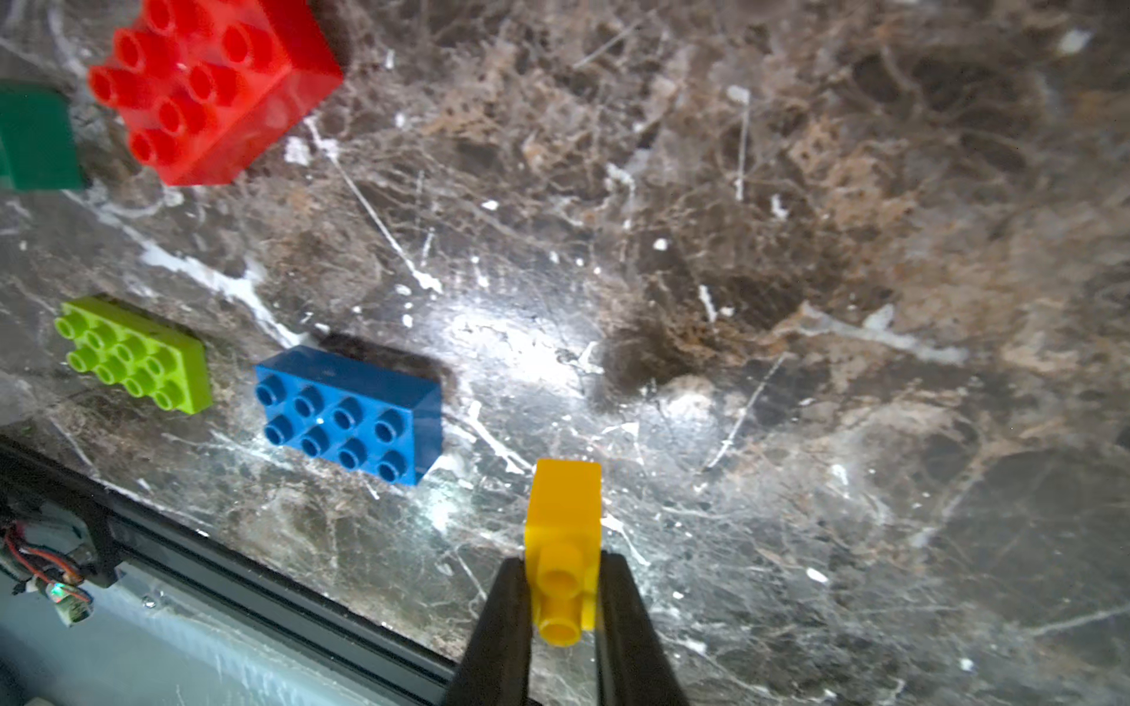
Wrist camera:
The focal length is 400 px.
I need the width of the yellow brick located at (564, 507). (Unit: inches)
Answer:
Around 0.6 inches across.
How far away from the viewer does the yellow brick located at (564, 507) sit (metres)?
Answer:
Maybe 0.083 metres.
